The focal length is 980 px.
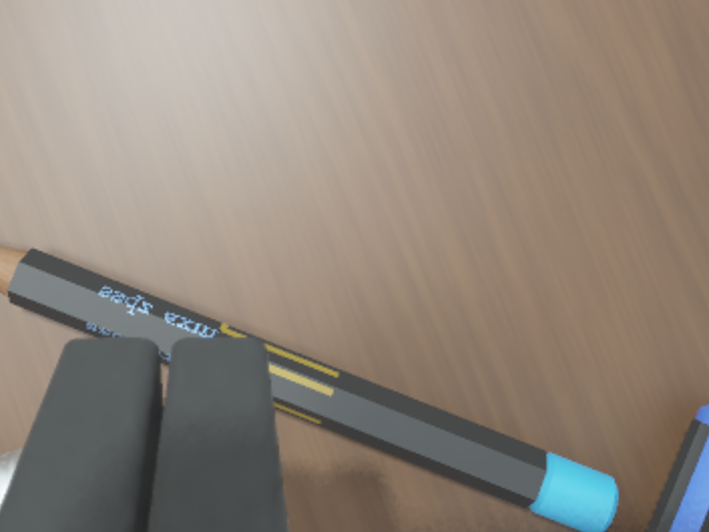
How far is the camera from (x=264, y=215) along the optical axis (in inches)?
6.80

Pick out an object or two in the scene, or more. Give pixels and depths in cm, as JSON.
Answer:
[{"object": "pencil", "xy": [304, 386], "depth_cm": 16.4}]

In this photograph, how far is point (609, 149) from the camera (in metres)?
0.17

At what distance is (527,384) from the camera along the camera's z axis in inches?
6.87

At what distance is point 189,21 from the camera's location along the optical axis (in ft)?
0.56
